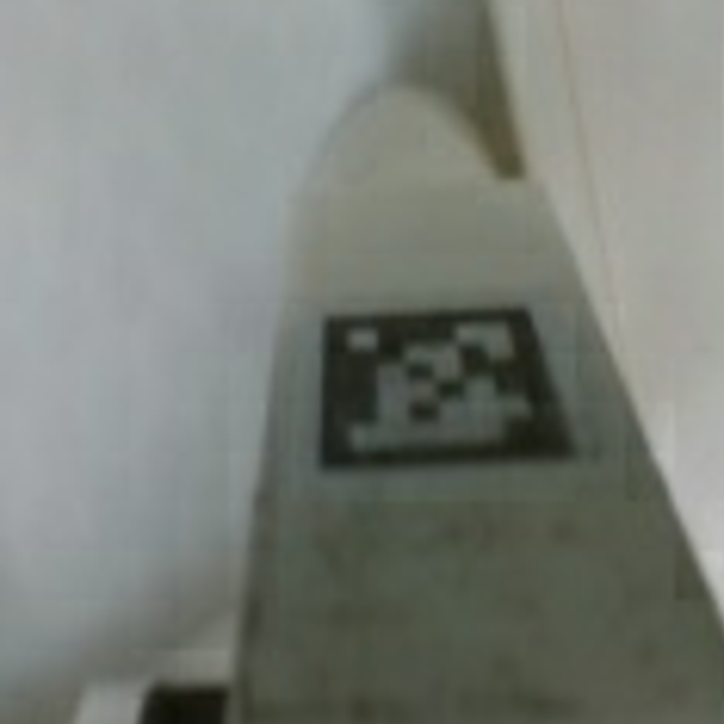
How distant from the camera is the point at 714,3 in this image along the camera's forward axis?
0.12 m

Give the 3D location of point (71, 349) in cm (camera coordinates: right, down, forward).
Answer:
(-4.4, -0.1, 14.9)

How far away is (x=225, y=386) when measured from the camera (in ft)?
0.49

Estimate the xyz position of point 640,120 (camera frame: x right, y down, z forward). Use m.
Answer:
(0.034, -0.017, 0.118)

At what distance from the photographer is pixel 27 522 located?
0.506ft

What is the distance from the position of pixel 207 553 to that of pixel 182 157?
0.117ft

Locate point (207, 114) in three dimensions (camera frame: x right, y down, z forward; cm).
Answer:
(-2.3, -2.0, 14.3)

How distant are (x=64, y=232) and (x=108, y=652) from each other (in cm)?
3.9

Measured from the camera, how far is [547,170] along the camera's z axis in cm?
11.9

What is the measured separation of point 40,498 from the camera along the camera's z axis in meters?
0.15

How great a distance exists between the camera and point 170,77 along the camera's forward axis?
0.465ft

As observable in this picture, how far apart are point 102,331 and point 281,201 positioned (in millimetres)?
29

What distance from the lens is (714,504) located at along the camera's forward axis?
5.03 inches

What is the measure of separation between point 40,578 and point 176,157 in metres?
0.04

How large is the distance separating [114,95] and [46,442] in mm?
33

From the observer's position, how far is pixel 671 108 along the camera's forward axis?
4.63 inches

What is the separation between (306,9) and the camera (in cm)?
14.0

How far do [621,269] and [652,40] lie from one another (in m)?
0.02
